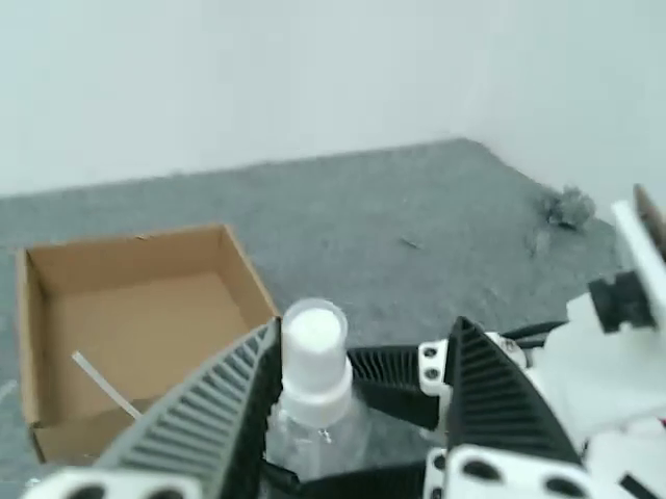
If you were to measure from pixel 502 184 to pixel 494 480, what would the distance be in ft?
2.318

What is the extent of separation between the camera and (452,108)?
761mm

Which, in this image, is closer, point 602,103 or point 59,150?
point 59,150

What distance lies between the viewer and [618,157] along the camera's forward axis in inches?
26.03

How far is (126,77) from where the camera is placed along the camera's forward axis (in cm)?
48.7

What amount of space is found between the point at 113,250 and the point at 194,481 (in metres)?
0.382

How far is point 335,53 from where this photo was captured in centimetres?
58.6

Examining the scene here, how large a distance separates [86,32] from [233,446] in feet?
1.587

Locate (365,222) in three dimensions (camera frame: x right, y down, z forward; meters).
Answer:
(0.044, -0.040, 0.589)

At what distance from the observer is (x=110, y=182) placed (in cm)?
55.6

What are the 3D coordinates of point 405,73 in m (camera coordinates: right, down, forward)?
(0.104, -0.255, 0.660)

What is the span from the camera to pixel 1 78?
0.428m

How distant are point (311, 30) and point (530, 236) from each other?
0.380m

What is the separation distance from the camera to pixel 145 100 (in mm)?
509

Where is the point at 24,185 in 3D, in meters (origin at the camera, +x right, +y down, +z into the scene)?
(-0.331, -0.075, 0.508)

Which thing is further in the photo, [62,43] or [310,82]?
[310,82]

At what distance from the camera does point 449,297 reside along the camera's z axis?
19.75 inches

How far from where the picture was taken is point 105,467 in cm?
7.6

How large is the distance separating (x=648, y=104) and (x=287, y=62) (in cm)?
46.7

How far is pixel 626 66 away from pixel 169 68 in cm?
57.1
